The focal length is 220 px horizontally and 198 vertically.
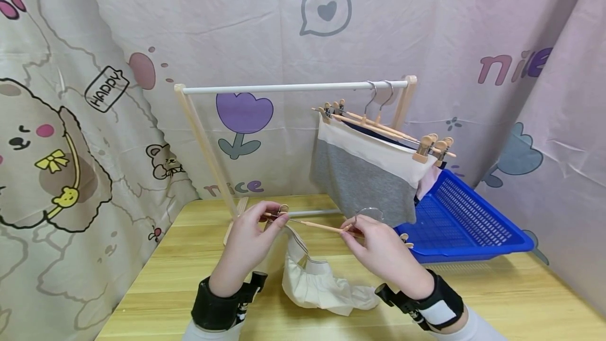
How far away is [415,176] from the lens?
383 mm

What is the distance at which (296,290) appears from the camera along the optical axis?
399mm

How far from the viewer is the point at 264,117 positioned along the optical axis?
1.902ft

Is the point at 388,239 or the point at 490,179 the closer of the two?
the point at 388,239

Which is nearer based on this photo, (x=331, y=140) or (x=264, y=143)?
(x=331, y=140)

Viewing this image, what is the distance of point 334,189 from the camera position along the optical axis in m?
0.591

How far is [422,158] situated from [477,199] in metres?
0.363

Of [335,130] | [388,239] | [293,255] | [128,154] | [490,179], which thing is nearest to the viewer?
[388,239]

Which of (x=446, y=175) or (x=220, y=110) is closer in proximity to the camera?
(x=220, y=110)

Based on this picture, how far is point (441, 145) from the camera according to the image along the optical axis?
342 millimetres

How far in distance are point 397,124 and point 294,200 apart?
17.60 inches

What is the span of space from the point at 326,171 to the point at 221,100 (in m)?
0.340

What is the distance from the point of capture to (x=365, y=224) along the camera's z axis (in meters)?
0.352

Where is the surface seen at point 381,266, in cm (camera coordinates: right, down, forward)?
(11.9, 15.4, 31.6)

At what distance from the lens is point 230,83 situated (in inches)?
20.57

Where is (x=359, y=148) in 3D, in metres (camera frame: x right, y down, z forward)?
(0.130, -0.055, 0.471)

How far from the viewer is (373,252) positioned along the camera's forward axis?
330mm

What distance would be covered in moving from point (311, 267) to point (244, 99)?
1.554 feet

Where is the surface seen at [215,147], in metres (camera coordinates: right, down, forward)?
(-0.243, -0.077, 0.627)

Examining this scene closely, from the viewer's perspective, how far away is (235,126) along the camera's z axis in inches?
23.17

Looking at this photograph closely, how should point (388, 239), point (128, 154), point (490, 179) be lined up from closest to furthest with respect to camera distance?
point (388, 239) → point (128, 154) → point (490, 179)

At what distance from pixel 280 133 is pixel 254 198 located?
1.011ft

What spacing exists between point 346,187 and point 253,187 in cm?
35.7
